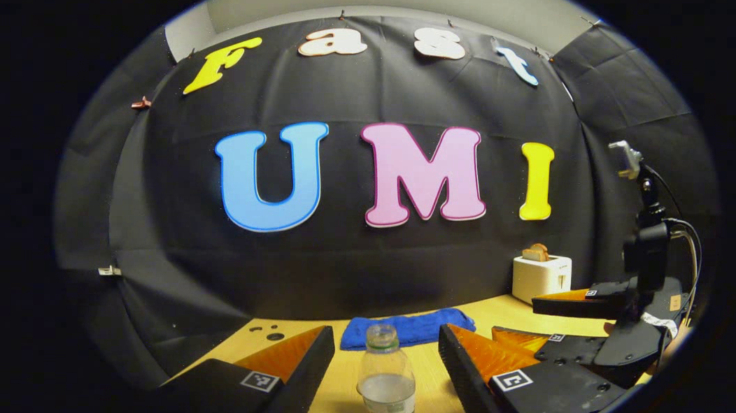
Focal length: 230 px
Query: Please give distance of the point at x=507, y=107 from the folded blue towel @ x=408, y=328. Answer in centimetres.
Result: 82.8 centimetres
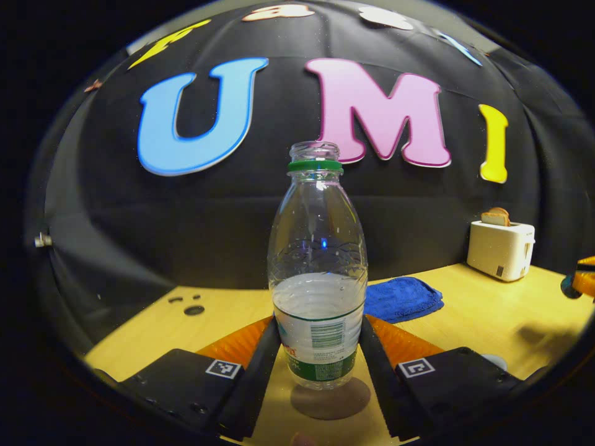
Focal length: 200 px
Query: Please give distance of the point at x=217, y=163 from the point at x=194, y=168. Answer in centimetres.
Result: 4.9 centimetres
